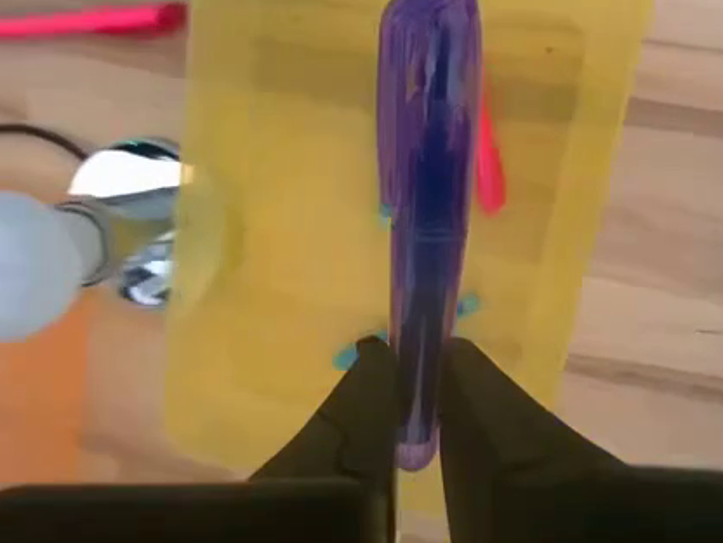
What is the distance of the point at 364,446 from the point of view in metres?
0.065

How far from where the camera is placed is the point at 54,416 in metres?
0.375

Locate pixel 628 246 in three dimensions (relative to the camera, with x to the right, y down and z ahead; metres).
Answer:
(0.139, -0.013, 0.294)

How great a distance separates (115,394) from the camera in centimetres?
36.3

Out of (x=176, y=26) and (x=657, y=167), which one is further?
(x=176, y=26)

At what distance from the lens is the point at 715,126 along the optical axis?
276mm

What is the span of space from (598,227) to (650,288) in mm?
43

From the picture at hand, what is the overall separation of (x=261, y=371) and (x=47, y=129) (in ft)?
0.642

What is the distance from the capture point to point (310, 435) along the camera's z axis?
68 millimetres

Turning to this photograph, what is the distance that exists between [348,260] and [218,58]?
0.437 feet

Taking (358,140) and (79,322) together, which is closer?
(358,140)

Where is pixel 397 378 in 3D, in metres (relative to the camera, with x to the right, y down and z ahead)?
(0.006, 0.017, 0.090)

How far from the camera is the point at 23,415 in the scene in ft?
1.245

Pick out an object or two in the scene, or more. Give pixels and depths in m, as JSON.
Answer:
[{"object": "purple marker", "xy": [424, 180], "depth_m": 0.089}]

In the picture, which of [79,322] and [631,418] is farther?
[79,322]

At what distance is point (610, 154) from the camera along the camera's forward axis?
0.939 feet

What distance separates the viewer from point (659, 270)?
294mm

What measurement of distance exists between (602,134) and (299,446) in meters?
0.270
